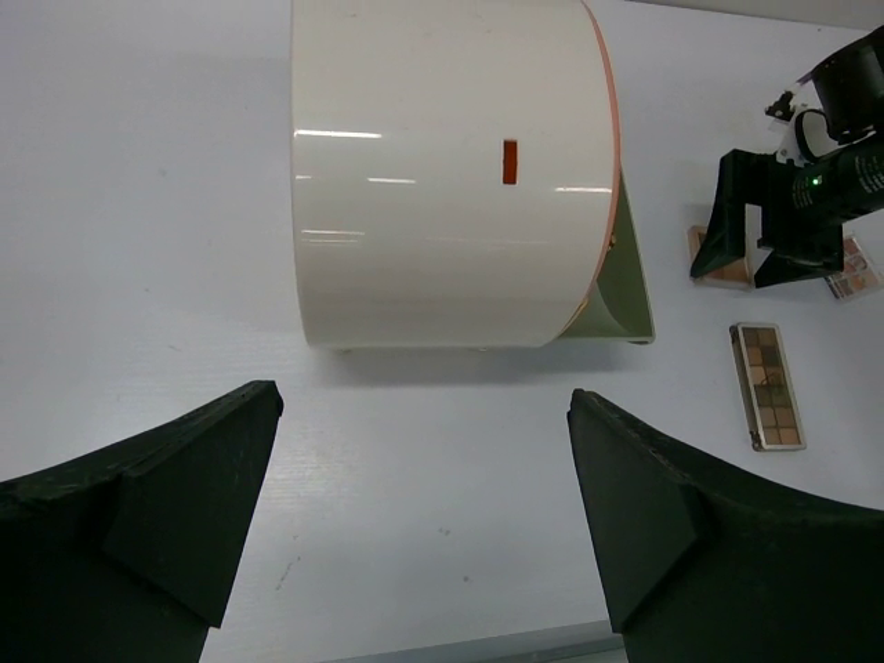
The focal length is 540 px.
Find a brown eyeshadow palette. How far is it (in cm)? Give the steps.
Location: (765, 386)
Opposite edges: (751, 324), (779, 449)
Apparent size = √((779 − 751)² + (449 − 324)²) = 128 px
Actual size ≈ 12.8 cm
Distance = focal length × actual size / apparent size = 540 × 12.8 / 128 = 54.0 cm
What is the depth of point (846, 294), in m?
0.598
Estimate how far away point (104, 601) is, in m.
0.072
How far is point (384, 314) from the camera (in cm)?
31.6
